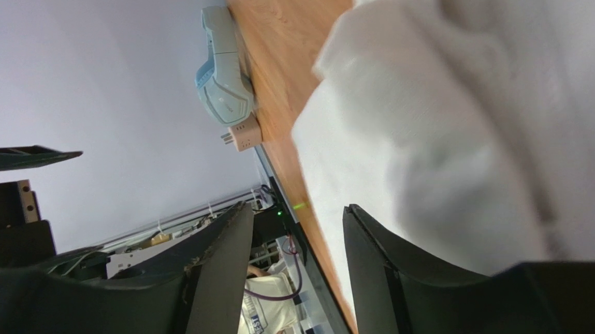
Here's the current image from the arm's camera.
Which is nearer to the camera, would you say: the point at x=136, y=104 or the point at x=94, y=26?
=> the point at x=94, y=26
Has the small beige plug at x=242, y=134 got more than 100cm of space between it and the camera? Return a boolean.
=> false
Depth of the point at x=127, y=234 from the viewer in cm?
=> roughly 99.9cm
